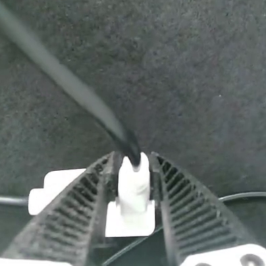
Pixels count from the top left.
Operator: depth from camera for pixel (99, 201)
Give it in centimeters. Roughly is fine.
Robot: 10cm
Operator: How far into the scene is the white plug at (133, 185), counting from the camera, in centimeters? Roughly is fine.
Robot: 12cm
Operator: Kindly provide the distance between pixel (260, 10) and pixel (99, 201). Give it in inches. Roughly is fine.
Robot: 5in
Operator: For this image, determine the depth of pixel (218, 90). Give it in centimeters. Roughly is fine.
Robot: 15cm
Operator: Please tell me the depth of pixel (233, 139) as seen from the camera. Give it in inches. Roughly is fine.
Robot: 6in
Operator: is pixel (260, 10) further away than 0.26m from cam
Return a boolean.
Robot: false
